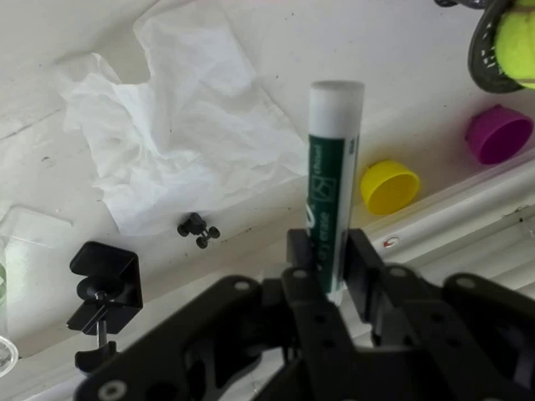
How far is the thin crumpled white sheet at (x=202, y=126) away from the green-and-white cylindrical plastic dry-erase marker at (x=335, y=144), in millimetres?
220 mm
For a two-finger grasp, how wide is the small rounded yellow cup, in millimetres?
58 mm
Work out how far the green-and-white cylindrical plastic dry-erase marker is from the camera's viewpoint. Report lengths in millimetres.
136 mm
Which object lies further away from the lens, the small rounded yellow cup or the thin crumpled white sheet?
the small rounded yellow cup
